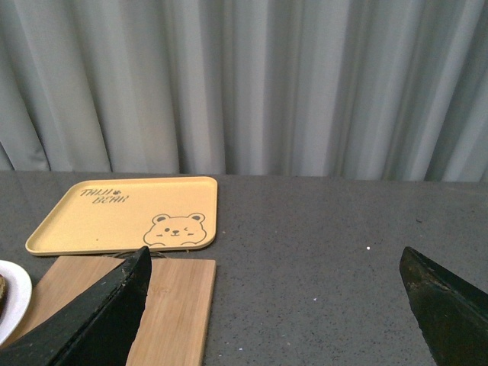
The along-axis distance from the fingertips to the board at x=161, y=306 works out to 0.170 meters.
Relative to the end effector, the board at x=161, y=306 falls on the left.
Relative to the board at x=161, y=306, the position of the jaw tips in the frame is higher.
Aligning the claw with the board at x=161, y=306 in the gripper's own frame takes 0.110 meters to the left and 0.241 meters down.
